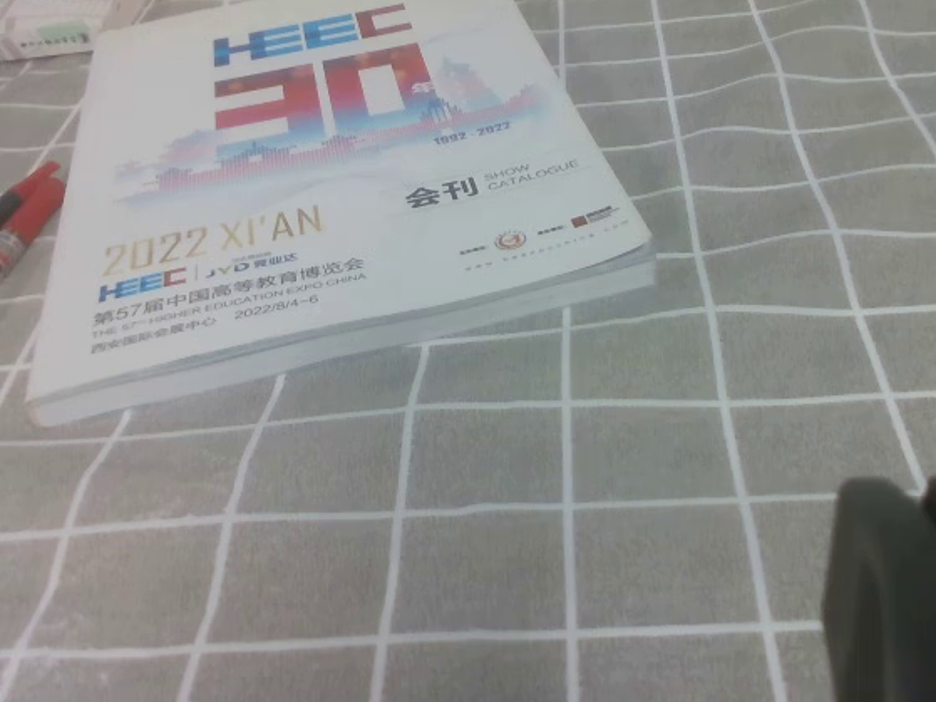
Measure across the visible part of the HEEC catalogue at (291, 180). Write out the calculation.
Real span ≈ 20.1 cm
Edge pixels: (57, 234), (578, 115)
Span in pixels = √((578 - 57)² + (234 - 115)²) = 534 px
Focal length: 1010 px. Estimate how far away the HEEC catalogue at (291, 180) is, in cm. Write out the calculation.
Depth = focal length · real span / span in pixels = 1010 · 20.1 / 534 = 38.0 cm
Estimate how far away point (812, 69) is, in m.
0.425
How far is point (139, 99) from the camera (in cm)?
44.0
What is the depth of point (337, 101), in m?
0.421
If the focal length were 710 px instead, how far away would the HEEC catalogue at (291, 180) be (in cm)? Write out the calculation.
Depth = focal length · real span / span in pixels = 710 · 20.1 / 534 = 26.7 cm
